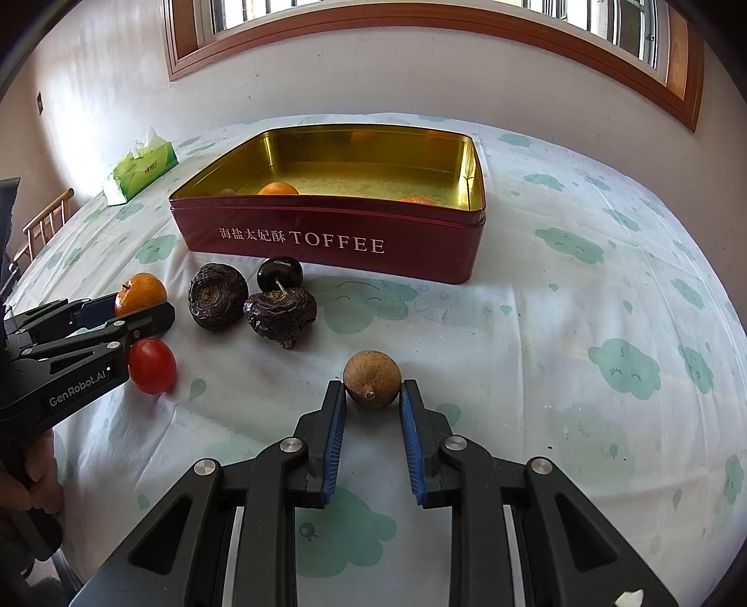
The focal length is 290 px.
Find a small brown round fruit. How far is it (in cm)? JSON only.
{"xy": [371, 378], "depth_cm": 11.3}
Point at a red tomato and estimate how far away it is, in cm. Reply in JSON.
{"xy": [152, 367], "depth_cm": 11.6}
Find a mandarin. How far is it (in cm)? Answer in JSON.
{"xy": [140, 289], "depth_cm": 14.1}
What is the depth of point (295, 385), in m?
0.133
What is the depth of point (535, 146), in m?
0.379
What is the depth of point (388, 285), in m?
0.173
